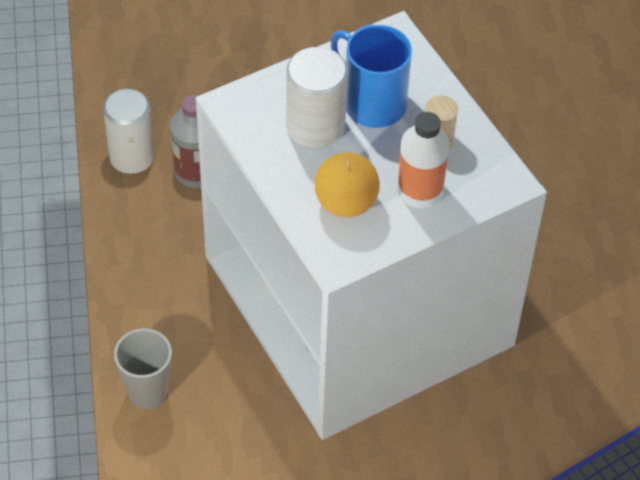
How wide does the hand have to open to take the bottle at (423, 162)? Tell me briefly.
About 0.2 ft across.
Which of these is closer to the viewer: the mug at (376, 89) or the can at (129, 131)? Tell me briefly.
That would be the mug.
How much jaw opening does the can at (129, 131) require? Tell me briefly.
Around 0.2 ft, I'd say.
